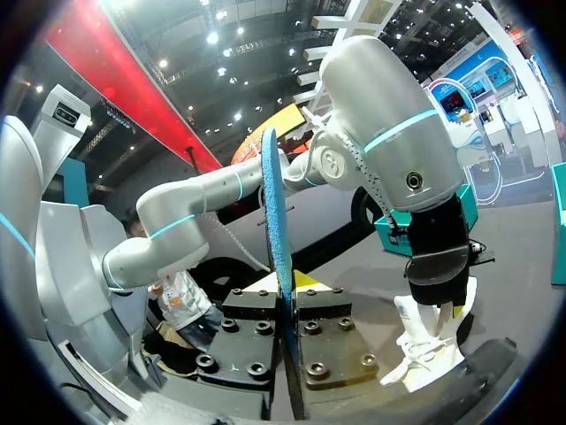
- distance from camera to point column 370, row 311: 44cm
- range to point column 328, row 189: 274cm
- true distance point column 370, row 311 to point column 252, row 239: 229cm
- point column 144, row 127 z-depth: 425cm
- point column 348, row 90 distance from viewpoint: 15cm
